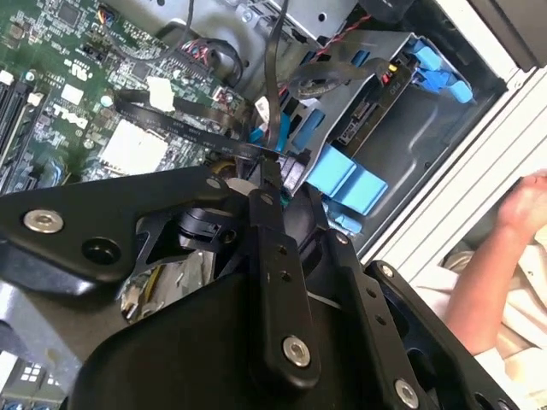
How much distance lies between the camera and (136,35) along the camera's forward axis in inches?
10.30

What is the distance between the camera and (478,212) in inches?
19.07

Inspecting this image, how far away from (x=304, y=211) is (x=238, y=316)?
0.072 meters

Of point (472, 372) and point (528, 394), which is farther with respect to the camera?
point (528, 394)

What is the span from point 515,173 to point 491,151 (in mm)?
66

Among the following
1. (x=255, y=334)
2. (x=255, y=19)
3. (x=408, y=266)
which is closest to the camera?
(x=255, y=334)

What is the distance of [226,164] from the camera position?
0.268 meters

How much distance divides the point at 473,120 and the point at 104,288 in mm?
220

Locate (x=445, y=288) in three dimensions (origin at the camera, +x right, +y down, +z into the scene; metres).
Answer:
(0.360, 0.175, 0.699)

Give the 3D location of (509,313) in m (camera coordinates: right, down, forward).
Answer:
(0.443, 0.205, 0.626)

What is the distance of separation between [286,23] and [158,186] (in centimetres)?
18.6

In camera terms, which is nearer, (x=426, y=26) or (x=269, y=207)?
(x=269, y=207)

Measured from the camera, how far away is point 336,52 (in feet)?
0.799

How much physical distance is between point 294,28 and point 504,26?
0.402ft

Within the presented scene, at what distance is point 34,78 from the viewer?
0.834ft

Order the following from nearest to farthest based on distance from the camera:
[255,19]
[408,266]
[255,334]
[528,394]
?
[255,334] → [255,19] → [408,266] → [528,394]

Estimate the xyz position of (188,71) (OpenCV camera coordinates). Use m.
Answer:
(-0.070, -0.111, 0.280)

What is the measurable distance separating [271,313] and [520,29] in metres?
0.201

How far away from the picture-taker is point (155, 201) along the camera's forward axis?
8.9 cm

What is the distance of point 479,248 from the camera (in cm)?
66.8

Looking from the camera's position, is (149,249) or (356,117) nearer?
(149,249)

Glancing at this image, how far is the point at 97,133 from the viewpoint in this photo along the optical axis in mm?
287

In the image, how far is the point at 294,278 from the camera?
0.275 ft
